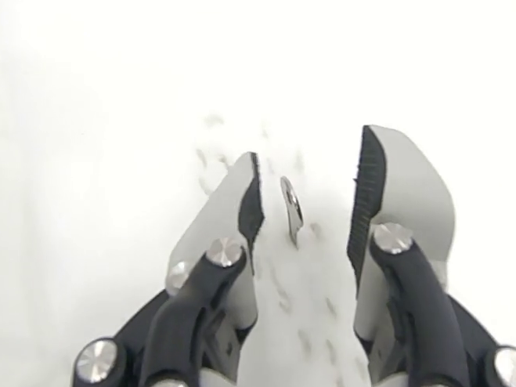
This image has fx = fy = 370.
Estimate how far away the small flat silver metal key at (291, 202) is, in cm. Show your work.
True span: about 2.2 cm
Edges: (287, 178), (297, 233)
Apparent span = sqrt((297 - 287)^2 + (233 - 178)^2) = 56 px
Depth = focal length * true span / apparent span = 370 * 2.2 / 56 = 14.5 cm
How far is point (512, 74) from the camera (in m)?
0.189
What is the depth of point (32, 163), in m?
0.146
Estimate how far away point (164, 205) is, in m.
0.145
